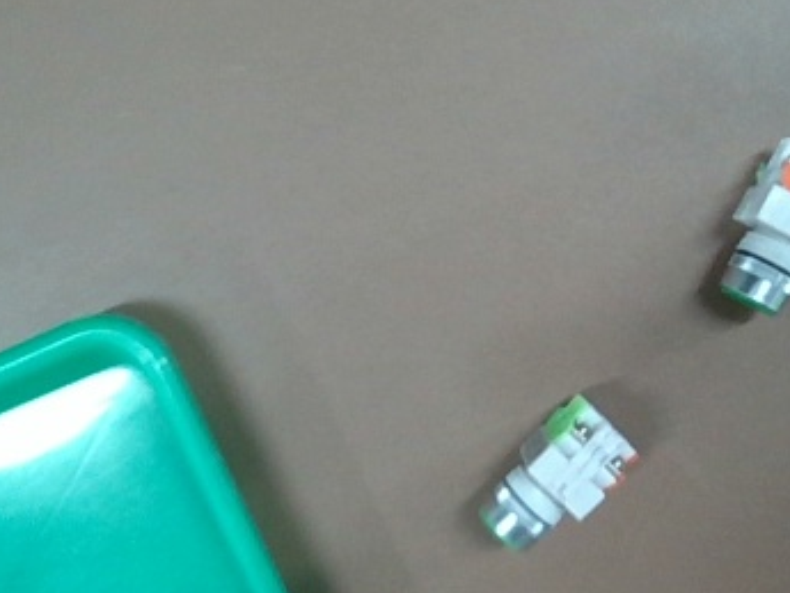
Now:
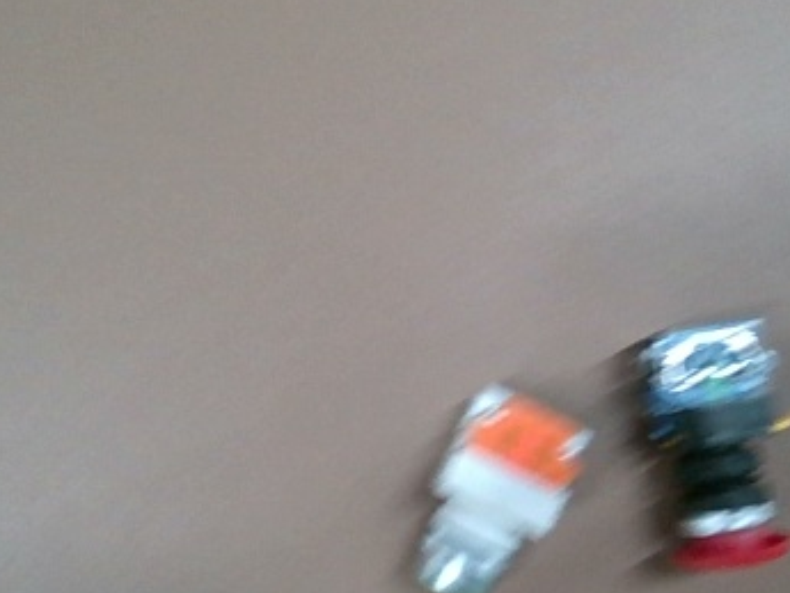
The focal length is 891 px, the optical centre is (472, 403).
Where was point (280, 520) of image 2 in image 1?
[605, 248]
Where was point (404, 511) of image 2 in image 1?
[707, 241]
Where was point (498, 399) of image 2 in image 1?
out of view
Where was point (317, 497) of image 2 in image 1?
[636, 230]
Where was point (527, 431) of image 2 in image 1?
out of view
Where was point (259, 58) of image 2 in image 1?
out of view
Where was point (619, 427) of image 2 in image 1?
out of view
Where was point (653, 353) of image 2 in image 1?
out of view
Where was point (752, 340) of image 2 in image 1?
out of view
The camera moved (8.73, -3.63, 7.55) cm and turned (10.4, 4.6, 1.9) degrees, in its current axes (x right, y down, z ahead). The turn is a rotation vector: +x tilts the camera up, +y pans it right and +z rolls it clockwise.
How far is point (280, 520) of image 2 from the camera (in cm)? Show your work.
In image 1: (605, 248)
Lens distortion: small
With the camera's turn undone = (605, 248) rotated by (-10.4, -4.6, -1.9) degrees = (529, 409)
Disparity in x = 529 − 280 = 249 px
Pixels from centre = 529 − 472 = 57 px
Depth = (focal length × move right − pixels from centre × move ahead) ÷ disparity = (891 × 8.73 − 57 × 7.55) ÷ 249 = (7778.43 − 430.35) ÷ 249 = 7348.08 ÷ 249 = 29.5 cm
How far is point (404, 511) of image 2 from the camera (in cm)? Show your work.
In image 1: (707, 241)
Lens distortion: small
With the camera's turn undone = (707, 241) rotated by (-10.4, -4.6, -1.9) degrees = (626, 400)
Disparity in x = 626 − 404 = 222 px
Pixels from centre = 626 − 472 = 154 px
Depth = (focal length × move right − pixels from centre × move ahead) ÷ disparity = (891 × 8.73 − 154 × 7.55) ÷ 222 = (7778.43 − 1162.7) ÷ 222 = 6615.73 ÷ 222 = 29.8 cm
